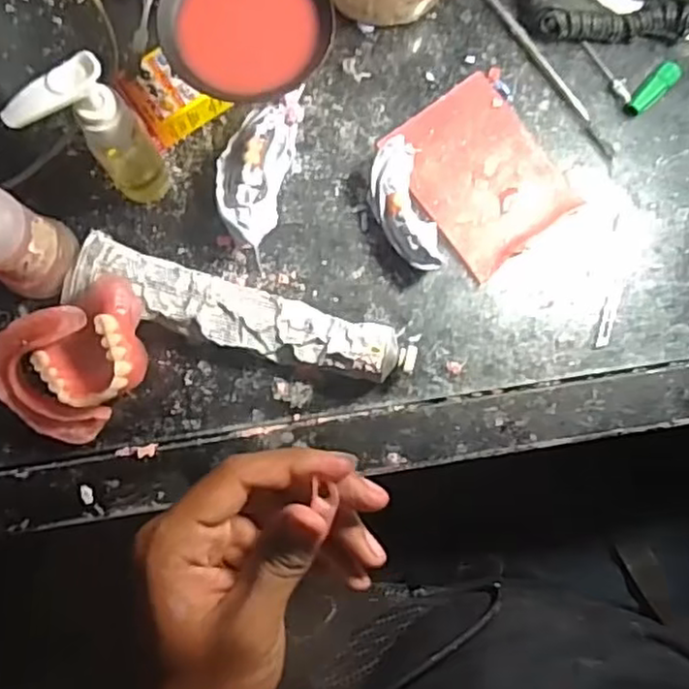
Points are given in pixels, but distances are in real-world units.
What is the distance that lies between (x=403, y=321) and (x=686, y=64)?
228mm

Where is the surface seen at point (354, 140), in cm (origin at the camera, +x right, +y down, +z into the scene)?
(0.6, -11.6, 38.9)

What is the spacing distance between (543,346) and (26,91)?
0.278 m

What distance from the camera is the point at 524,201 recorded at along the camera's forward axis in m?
0.386

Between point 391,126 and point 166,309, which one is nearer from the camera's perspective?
point 166,309

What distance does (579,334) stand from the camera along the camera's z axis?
37.9 cm

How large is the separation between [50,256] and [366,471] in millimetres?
199

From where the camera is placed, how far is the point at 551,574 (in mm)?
542

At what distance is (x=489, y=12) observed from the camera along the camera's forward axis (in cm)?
39.8

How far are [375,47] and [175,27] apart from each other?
0.484 feet

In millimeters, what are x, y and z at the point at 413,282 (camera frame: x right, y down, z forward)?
(39, -35, 381)

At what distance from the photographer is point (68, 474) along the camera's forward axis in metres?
0.366

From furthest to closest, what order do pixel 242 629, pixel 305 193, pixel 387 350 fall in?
pixel 305 193 → pixel 387 350 → pixel 242 629

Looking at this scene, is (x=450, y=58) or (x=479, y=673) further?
(x=450, y=58)

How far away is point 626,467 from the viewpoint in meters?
0.543

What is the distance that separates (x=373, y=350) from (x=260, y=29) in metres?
0.157

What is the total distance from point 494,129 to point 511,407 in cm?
15.9

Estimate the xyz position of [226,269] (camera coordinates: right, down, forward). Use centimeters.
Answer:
(-6.5, -4.1, 37.9)

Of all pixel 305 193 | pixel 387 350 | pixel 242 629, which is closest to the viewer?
pixel 242 629

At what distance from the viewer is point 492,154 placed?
0.388 metres

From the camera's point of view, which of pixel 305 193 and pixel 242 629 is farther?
pixel 305 193

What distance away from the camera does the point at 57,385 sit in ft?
1.136

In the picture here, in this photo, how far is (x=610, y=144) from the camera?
15.46 inches
